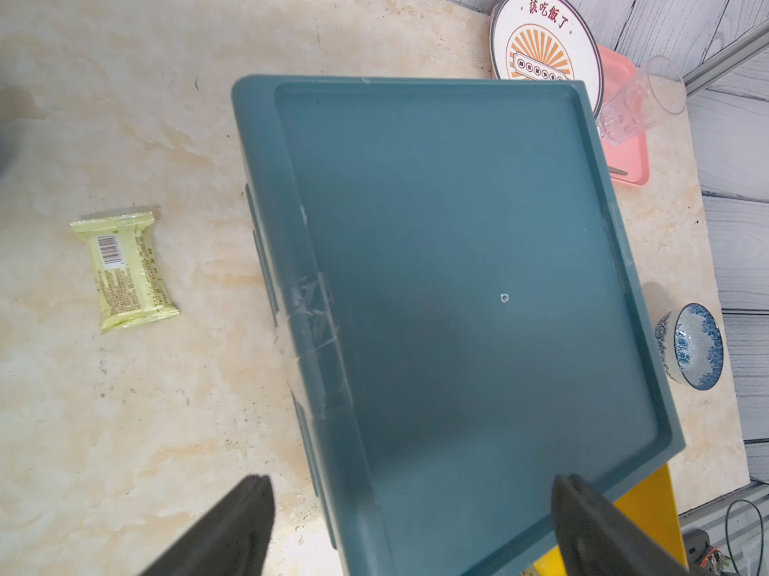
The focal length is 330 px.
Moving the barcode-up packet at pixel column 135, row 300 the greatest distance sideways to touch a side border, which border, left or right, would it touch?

Right.

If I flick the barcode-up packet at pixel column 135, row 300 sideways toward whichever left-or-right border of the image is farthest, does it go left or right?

Right.

